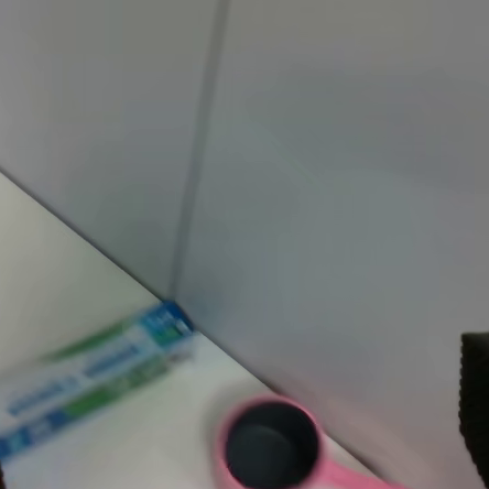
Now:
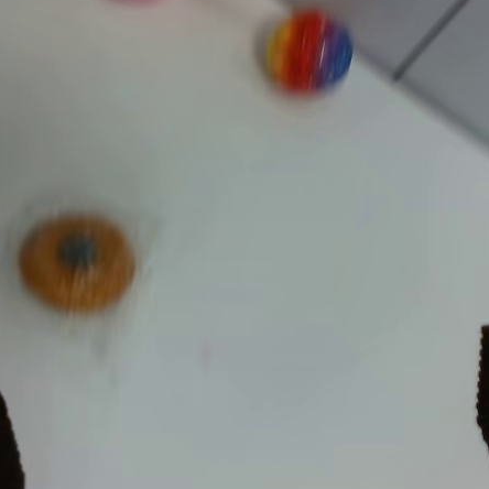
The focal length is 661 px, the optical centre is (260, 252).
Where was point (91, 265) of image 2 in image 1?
out of view
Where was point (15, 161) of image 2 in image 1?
out of view
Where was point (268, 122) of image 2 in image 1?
out of view
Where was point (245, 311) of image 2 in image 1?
out of view
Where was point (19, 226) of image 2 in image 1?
out of view
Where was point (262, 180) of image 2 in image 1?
out of view
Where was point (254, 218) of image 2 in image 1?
out of view
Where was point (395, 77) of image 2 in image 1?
out of view
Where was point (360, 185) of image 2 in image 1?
out of view
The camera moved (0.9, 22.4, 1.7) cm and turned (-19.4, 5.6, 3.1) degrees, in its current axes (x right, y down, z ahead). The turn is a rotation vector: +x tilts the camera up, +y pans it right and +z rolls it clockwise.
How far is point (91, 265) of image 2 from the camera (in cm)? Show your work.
Match in image 1: out of view, so can't triangulate
Depth ≈ 41.5 cm
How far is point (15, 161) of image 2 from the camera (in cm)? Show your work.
Match in image 1: out of view, so can't triangulate
Depth ≈ 45.3 cm
